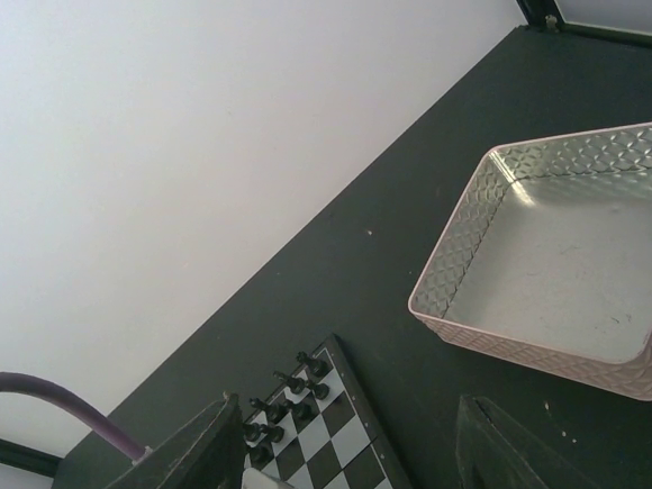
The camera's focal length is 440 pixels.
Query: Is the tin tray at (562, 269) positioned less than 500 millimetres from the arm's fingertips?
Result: Yep
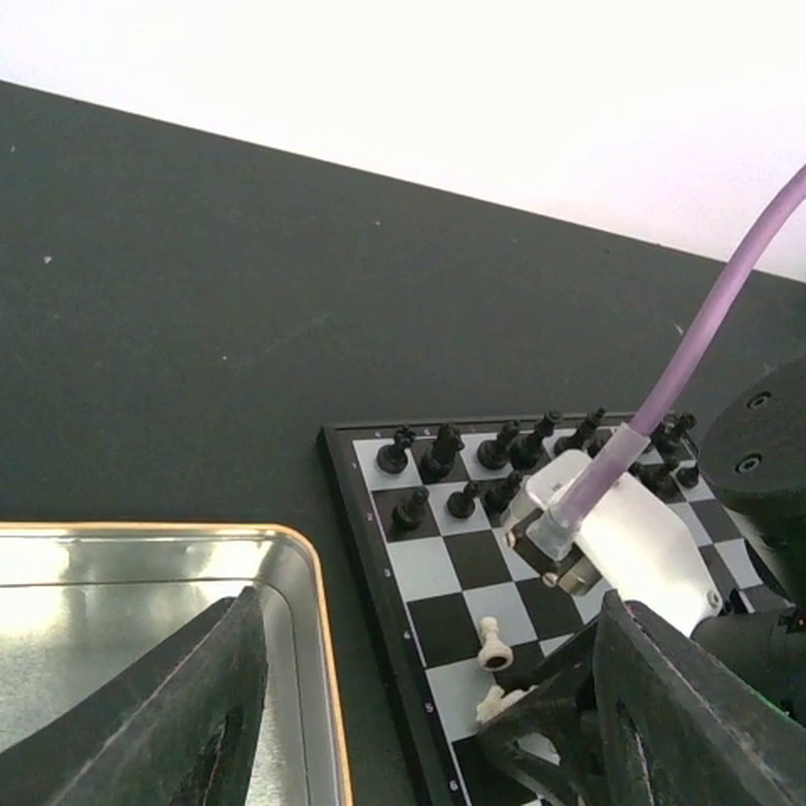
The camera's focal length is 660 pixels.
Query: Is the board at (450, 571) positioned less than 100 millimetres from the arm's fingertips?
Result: Nope
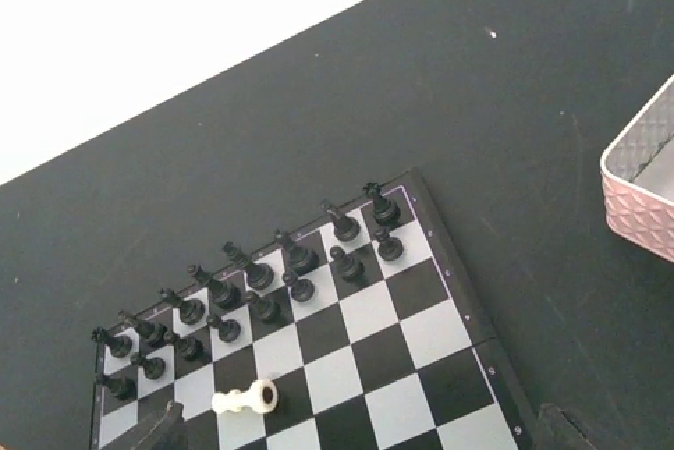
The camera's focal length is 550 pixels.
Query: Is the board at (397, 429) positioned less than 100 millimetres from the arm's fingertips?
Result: Nope
